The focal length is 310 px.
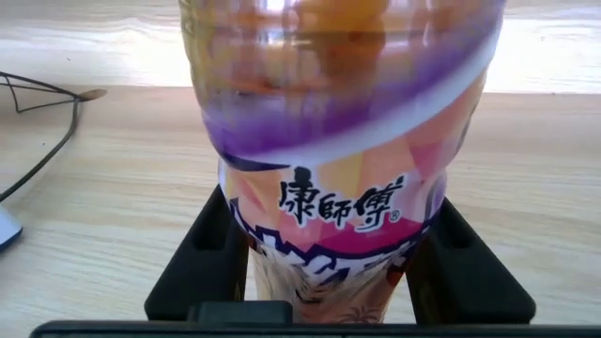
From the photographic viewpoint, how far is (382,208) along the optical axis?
0.068m

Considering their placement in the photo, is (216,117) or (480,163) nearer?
(216,117)

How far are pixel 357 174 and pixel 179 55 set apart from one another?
410 mm

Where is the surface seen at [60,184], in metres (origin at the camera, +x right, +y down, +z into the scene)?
(-0.235, 0.014, 0.302)

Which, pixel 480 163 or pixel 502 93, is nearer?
pixel 480 163

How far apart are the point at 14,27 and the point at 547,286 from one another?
2.200 feet

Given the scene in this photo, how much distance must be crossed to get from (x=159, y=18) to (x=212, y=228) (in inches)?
14.83

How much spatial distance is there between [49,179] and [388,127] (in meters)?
0.369

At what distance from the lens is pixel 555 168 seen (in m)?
0.270

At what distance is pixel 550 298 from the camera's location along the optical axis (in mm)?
183

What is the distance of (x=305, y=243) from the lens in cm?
7.3

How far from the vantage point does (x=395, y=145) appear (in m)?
0.061

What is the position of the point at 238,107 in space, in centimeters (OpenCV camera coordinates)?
(-1.2, -1.2, 6.1)

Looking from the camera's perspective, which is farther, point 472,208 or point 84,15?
point 84,15

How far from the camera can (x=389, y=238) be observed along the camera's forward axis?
7.4cm

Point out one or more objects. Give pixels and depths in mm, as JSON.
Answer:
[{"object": "bottle", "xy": [343, 141], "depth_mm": 59}]

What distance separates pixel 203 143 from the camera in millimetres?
327

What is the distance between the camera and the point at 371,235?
7.2 centimetres
